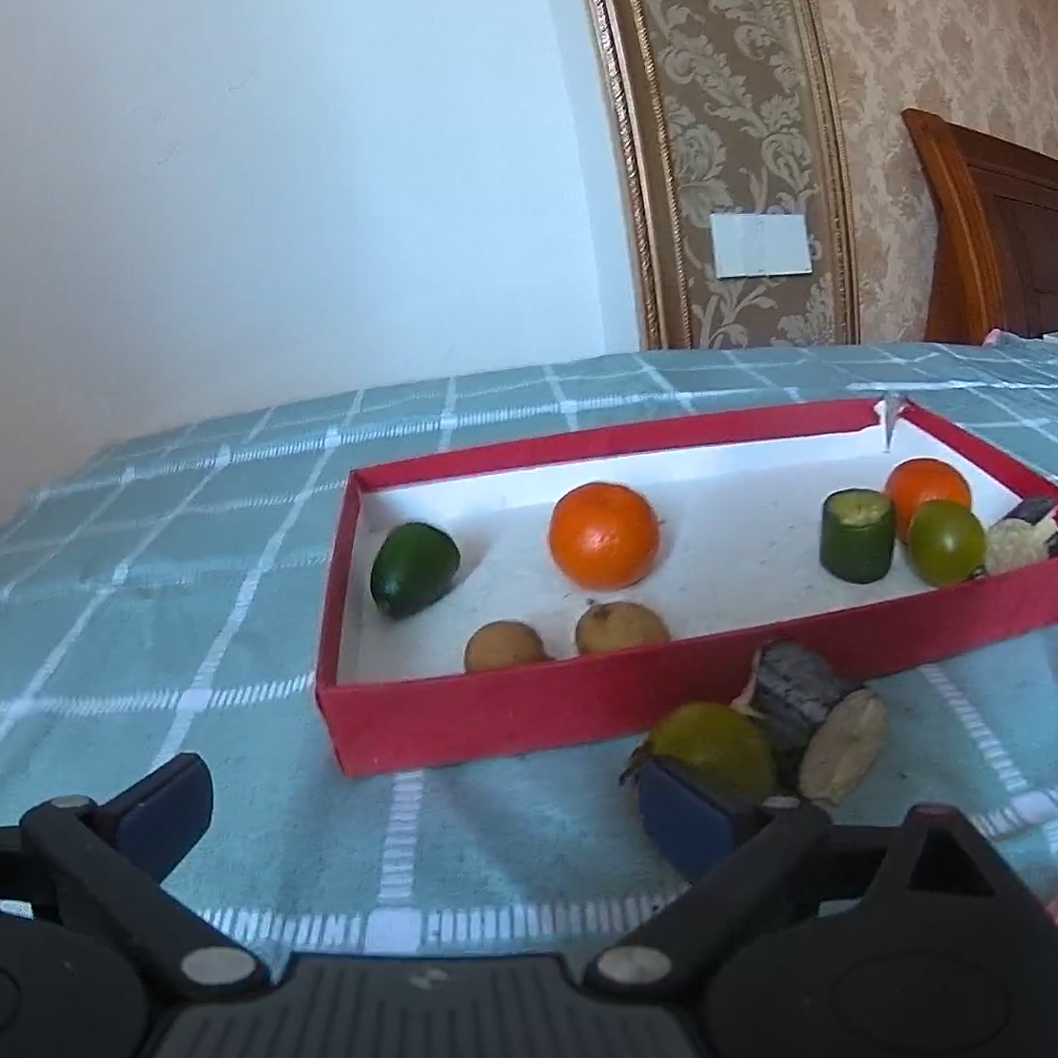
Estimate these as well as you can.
How wide does the green avocado at pixel [414, 569] measure? (in mm) Roughly is fine. Just the number. 32
Between the green round fruit at pixel [944, 542] and the teal checked cloth at pixel [114, 636], what's closest to the camera? green round fruit
For this image, determine the depth of the green avocado at pixel [414, 569]. (in mm) Roughly is fine. Just the number. 268
